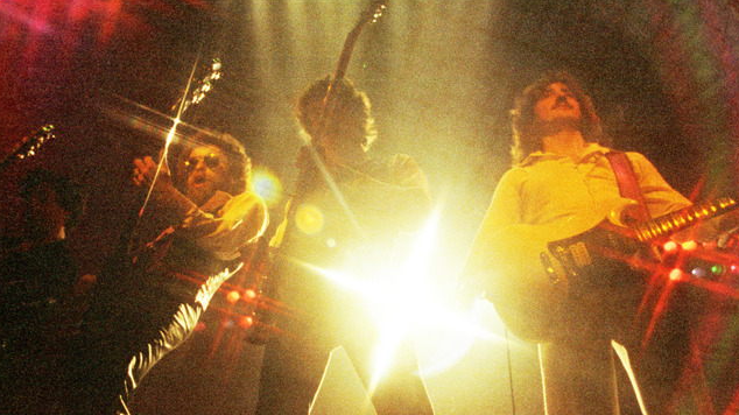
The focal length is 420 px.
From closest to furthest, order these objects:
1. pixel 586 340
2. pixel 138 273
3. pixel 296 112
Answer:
pixel 586 340
pixel 138 273
pixel 296 112

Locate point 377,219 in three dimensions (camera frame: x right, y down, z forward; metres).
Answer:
(0.04, 0.07, 2.20)

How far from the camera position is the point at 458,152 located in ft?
12.5

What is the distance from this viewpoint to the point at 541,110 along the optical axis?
2462 mm

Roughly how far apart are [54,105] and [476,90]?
3.46 meters

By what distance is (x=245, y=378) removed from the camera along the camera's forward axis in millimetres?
2607

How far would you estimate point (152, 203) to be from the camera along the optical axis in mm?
2246

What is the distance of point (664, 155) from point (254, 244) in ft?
11.3

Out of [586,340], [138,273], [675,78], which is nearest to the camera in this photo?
[586,340]

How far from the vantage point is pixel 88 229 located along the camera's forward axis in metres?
3.05

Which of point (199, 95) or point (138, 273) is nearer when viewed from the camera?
point (138, 273)

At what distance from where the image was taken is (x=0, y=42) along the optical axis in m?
3.27

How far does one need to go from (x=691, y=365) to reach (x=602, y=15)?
3437 mm

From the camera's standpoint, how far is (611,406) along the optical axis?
1.50 m

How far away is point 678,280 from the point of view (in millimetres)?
1480

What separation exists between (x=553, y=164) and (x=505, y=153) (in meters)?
1.84

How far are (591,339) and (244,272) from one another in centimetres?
202

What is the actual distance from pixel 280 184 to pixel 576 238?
2.55 m

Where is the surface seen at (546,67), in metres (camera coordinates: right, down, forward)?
(1.69, -1.34, 3.98)

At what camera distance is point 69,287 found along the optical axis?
2602mm

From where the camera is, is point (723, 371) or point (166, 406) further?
point (723, 371)

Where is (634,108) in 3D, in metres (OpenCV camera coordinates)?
(2.39, -0.89, 3.70)

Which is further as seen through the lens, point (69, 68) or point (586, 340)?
point (69, 68)
